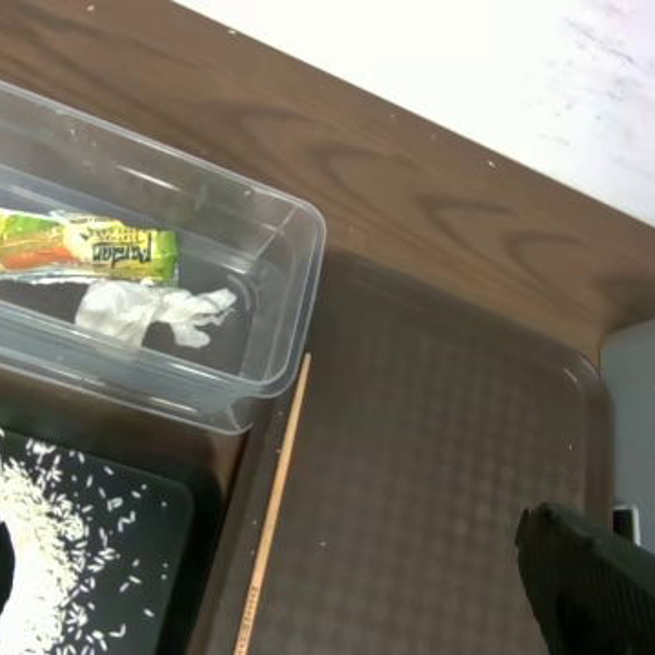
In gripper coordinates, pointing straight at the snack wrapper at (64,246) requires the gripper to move down.
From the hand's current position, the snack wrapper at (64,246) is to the left.
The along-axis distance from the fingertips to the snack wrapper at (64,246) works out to 32 cm.
